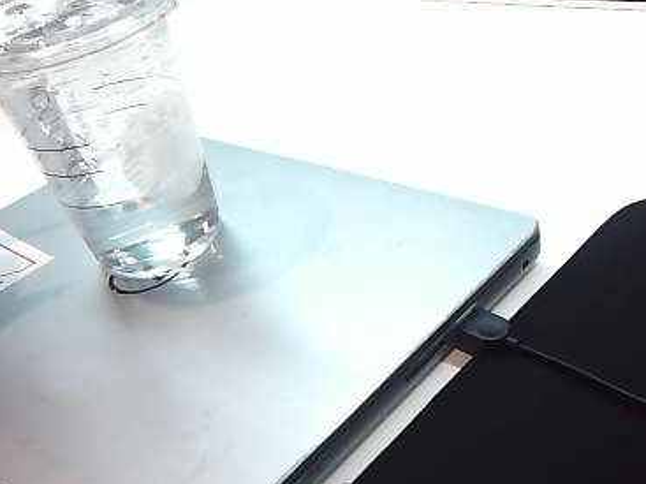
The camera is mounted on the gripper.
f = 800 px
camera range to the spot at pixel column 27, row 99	0.348 m
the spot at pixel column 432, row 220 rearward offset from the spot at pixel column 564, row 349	0.074 m
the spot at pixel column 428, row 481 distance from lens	0.269 m
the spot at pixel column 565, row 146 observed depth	0.446 m
